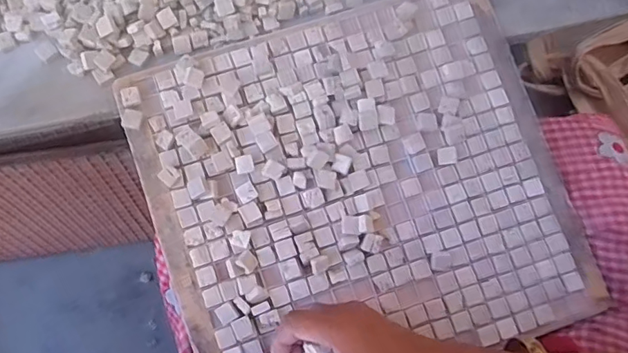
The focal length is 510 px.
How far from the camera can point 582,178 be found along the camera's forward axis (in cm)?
48.2

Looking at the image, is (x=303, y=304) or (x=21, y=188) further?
(x=21, y=188)

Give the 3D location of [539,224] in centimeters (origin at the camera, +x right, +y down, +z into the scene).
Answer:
(19.5, 4.2, 46.1)

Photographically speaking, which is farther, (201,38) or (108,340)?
(108,340)

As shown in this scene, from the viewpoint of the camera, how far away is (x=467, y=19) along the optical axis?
1.592ft

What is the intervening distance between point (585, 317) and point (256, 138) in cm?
32.4

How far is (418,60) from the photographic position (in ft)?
1.559

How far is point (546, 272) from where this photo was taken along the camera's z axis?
45.1 centimetres

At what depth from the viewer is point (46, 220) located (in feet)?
2.506

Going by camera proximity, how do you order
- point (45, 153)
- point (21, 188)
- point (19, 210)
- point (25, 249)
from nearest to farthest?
1. point (45, 153)
2. point (21, 188)
3. point (19, 210)
4. point (25, 249)

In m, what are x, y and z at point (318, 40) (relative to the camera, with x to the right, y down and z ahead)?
(0.003, -0.121, 0.469)

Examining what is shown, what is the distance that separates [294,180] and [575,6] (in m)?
0.322

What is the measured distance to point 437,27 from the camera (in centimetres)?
48.2

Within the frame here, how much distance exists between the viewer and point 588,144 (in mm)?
495

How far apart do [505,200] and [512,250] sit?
0.043 meters

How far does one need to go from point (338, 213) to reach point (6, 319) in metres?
0.734

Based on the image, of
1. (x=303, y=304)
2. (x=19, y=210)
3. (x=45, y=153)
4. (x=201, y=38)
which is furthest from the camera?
(x=19, y=210)

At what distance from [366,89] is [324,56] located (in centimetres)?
4.8

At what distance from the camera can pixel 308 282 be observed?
425 mm

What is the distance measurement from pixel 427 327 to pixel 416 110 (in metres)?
0.187

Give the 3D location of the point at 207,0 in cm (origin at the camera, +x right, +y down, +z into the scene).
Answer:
(-9.7, -15.9, 46.9)

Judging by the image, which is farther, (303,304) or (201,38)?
(201,38)

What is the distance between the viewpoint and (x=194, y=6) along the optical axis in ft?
1.539
